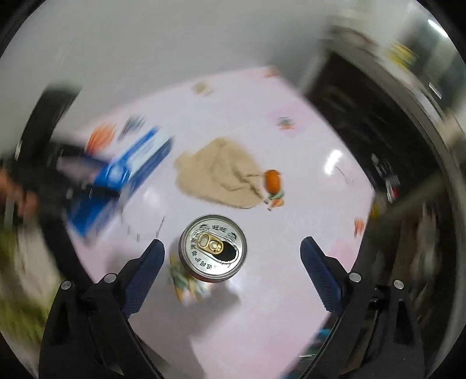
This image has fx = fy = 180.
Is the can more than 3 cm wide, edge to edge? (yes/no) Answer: yes
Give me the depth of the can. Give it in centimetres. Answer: The depth is 14.7 cm.
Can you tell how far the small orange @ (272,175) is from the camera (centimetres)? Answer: 29.0 cm, roughly.
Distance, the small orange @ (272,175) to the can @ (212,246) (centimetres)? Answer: About 18.2 cm.
